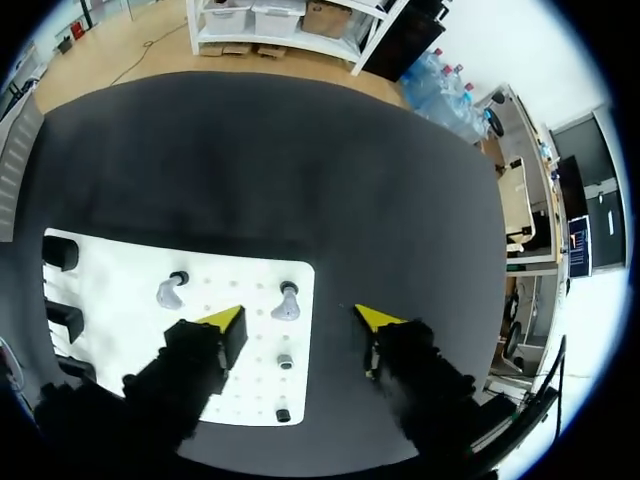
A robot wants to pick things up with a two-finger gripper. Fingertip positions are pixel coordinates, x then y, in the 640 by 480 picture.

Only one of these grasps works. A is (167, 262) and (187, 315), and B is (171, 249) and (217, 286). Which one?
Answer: A

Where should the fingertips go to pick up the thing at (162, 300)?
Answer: [[155, 295], [200, 281]]

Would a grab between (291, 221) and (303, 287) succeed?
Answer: No

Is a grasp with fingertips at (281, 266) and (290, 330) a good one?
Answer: Yes

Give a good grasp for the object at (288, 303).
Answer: [[257, 288], [309, 304]]

